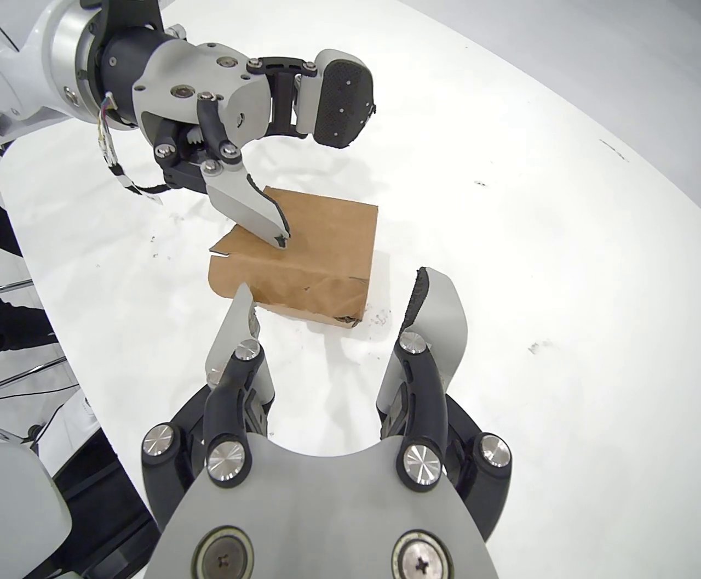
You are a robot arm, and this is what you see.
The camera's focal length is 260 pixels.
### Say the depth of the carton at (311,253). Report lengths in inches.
Measured from the camera, the carton at (311,253) is 5.4 in away.

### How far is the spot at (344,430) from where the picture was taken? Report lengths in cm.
The camera sees the spot at (344,430) at a depth of 22.4 cm.

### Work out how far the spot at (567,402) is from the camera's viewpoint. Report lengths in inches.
From the viewpoint of this photo, the spot at (567,402) is 7.9 in away.

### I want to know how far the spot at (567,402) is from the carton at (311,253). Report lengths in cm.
From the spot at (567,402) to the carton at (311,253) it is 24.7 cm.

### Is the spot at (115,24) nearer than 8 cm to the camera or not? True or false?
false

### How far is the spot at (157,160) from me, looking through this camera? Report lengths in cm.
The spot at (157,160) appears at a camera distance of 12.4 cm.

